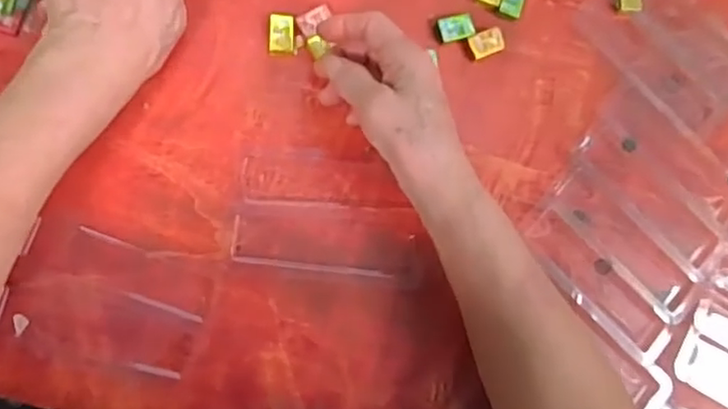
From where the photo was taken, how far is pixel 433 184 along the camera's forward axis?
379 millimetres

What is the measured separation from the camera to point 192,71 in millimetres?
433

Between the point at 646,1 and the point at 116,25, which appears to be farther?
the point at 646,1

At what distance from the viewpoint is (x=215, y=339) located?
0.42 m

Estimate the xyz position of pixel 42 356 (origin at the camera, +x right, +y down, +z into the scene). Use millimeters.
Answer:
(-204, 96, 395)

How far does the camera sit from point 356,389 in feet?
1.43

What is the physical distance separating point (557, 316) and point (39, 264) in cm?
32.3

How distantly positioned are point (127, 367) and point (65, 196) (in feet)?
0.39

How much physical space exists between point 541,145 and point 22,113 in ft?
1.14

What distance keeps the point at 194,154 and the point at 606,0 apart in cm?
33.1

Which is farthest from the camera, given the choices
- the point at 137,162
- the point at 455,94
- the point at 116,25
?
the point at 455,94

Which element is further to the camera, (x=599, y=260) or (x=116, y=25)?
(x=599, y=260)

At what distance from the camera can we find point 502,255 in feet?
1.24

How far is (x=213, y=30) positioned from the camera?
0.44 meters

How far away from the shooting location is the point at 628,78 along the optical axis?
1.641 feet

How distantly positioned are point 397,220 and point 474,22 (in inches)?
6.21

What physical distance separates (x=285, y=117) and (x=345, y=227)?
8.7 cm

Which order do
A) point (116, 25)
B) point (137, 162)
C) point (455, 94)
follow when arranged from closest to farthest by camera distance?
point (116, 25) → point (137, 162) → point (455, 94)

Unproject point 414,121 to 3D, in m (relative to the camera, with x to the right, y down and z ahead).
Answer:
(0.029, -0.048, 0.376)

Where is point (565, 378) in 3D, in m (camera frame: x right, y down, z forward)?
(0.113, 0.098, 0.367)

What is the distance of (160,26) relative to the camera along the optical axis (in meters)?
0.39

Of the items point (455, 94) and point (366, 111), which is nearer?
point (366, 111)

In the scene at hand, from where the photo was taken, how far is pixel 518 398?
1.283ft
